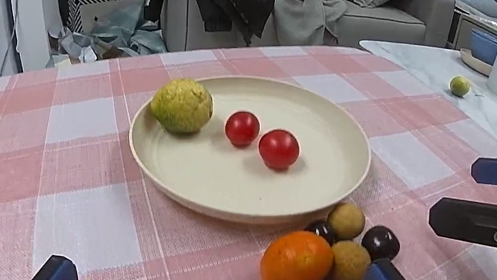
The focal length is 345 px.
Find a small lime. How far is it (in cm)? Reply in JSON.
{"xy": [459, 85], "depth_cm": 76.0}
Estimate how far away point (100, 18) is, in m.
1.986
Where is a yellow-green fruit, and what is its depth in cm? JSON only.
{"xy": [182, 106], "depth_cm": 33.6}
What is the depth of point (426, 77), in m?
0.859
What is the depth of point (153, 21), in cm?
178.9
